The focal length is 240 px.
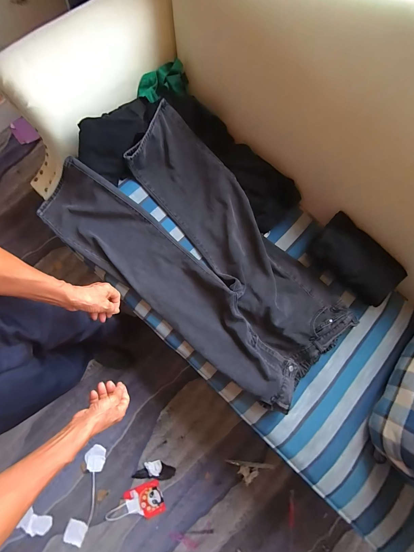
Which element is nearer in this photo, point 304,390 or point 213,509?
point 304,390

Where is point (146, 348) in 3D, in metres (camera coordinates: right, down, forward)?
(-0.279, 0.330, 1.079)

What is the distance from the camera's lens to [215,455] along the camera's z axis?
1.036 metres

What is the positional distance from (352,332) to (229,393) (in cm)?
43.2

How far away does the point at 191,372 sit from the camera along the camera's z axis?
3.521 ft

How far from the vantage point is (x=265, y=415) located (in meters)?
0.698

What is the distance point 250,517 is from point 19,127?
2.122m

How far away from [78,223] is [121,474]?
1055 mm

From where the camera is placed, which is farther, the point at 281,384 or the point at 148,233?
the point at 148,233

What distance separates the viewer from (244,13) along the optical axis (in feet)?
2.326

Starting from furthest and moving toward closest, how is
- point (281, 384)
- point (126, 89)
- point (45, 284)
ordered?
point (126, 89)
point (281, 384)
point (45, 284)

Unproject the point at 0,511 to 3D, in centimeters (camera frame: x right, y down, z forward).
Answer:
(-24.6, 28.0, 28.1)

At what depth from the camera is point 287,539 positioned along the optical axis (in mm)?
970

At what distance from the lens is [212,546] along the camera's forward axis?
0.976 m

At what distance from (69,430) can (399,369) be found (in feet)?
2.648

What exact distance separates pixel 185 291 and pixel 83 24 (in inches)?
31.27

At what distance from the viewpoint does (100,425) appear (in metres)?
0.440

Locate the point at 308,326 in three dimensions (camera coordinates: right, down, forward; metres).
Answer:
(0.301, 0.151, 0.700)

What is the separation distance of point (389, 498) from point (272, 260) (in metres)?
0.735

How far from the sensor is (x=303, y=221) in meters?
0.821

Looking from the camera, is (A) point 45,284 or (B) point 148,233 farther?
(B) point 148,233

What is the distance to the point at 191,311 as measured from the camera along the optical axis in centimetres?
73.3

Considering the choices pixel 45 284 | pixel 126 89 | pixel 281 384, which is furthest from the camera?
pixel 126 89
